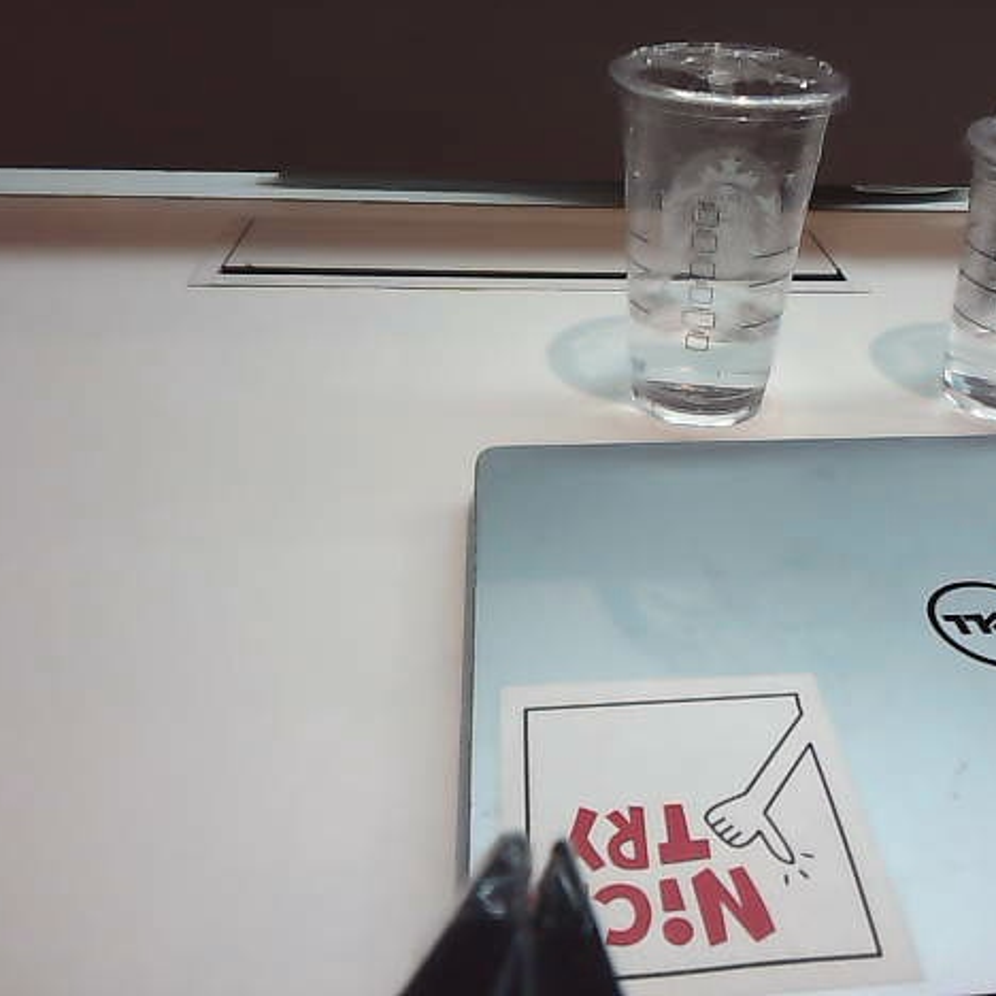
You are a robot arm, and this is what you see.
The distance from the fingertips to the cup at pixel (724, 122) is 12.7 in.
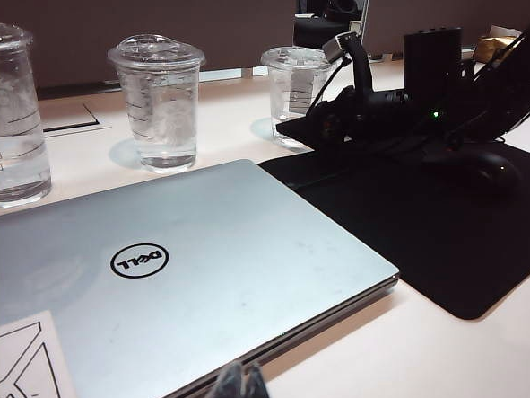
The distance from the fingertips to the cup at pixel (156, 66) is 14.5 in.
